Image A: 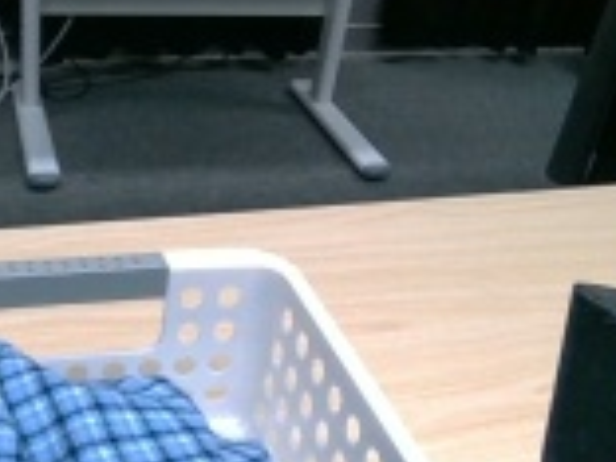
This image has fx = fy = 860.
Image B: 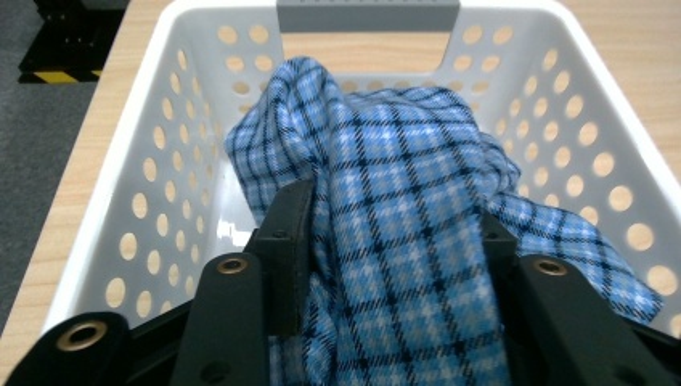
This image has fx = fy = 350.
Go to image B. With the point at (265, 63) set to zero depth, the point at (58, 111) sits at 86 cm.
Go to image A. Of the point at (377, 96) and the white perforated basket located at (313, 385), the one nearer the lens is the white perforated basket located at (313, 385).
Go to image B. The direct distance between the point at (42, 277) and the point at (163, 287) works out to 8 cm.
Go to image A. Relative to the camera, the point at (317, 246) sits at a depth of 49 cm.
